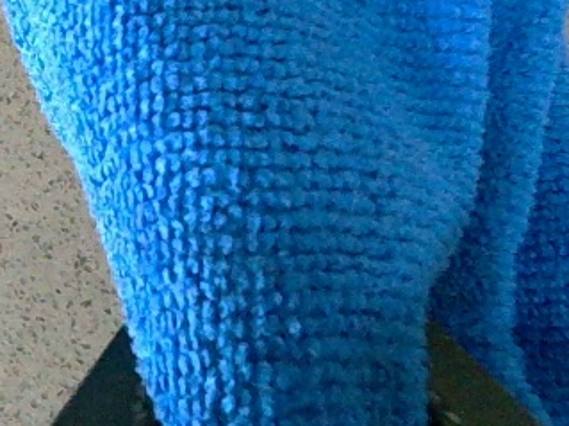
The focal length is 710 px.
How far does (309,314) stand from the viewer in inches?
2.59

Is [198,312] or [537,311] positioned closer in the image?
[198,312]

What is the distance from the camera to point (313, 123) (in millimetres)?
70

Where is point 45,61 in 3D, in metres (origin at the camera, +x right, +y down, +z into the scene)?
(-0.026, -0.017, 0.076)

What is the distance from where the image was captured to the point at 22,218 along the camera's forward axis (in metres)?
0.26

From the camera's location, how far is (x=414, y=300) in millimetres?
75

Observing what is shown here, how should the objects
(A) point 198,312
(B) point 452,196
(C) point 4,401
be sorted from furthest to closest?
(C) point 4,401
(B) point 452,196
(A) point 198,312

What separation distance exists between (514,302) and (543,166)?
2.3 cm

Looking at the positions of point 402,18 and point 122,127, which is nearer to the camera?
point 122,127

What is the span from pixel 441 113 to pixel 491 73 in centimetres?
2.3

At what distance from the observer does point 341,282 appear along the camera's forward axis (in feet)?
0.22

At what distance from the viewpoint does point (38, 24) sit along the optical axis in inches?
2.99

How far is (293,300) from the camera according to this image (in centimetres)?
6.5

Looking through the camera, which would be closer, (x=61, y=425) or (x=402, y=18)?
(x=61, y=425)

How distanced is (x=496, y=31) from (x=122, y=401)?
76 millimetres

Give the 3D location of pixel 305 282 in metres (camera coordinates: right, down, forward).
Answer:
(0.002, 0.006, 0.066)

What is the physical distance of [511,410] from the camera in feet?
0.24

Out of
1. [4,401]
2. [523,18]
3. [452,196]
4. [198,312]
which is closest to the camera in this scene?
[198,312]

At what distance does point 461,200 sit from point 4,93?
23.1 cm

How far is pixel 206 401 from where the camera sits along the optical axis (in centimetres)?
6.5

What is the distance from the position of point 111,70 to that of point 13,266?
0.21 meters

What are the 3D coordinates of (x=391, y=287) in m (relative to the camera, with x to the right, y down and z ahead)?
(0.010, 0.007, 0.072)
